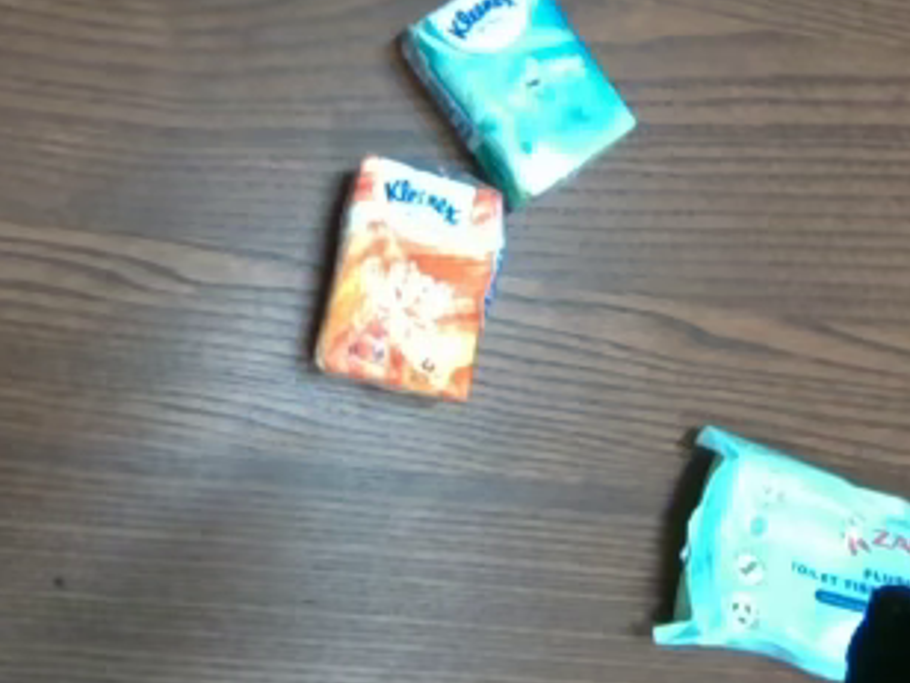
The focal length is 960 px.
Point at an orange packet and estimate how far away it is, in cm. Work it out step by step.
Location: (421, 249)
Opposite edges: (388, 385), (436, 175)
Apparent span = sqrt((436 - 388)**2 + (385 - 175)**2) = 215 px
Physical span ~ 7.2 cm
Distance from the camera = focal length * physical span / apparent span = 960 * 7.2 / 215 = 32.1 cm
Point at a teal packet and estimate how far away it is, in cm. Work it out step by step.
Location: (799, 539)
Opposite edges: (803, 669), (846, 482)
Apparent span = sqrt((846 - 803)**2 + (669 - 482)**2) = 192 px
Physical span ~ 6.8 cm
Distance from the camera = focal length * physical span / apparent span = 960 * 6.8 / 192 = 34.0 cm
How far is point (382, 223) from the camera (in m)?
0.317
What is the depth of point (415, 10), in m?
0.362
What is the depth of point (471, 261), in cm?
32.3
